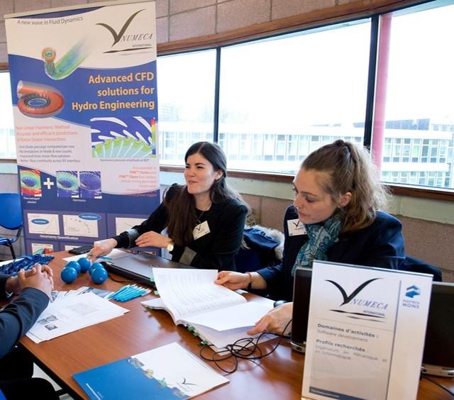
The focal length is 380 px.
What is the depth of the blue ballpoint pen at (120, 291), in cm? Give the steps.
Opposite edges: (110, 297), (128, 285)
Real size across the view ≈ 8.5 cm
Size in pixels = √((128 - 110)² + (297 - 285)²) = 22 px
Depth = focal length · real size / size in pixels = 380 · 8.5 / 22 = 146.8 cm
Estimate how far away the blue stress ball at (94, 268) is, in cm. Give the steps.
Opposite edges: (88, 272), (103, 266)
Real size across the view ≈ 6.8 cm
Size in pixels = √((103 - 88)² + (272 - 266)²) = 16 px
Depth = focal length · real size / size in pixels = 380 · 6.8 / 16 = 161.5 cm
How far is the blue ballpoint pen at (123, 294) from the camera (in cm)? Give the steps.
Opposite edges: (112, 298), (134, 289)
Real size across the view ≈ 8.8 cm
Size in pixels = √((134 - 112)² + (298 - 289)²) = 24 px
Depth = focal length · real size / size in pixels = 380 · 8.8 / 24 = 139.3 cm
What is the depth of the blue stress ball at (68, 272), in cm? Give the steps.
Opposite edges: (68, 264), (68, 284)
Real size across the view ≈ 8.2 cm
Size in pixels = 284 - 264 = 20 px
Depth = focal length · real size / size in pixels = 380 · 8.2 / 20 = 155.8 cm
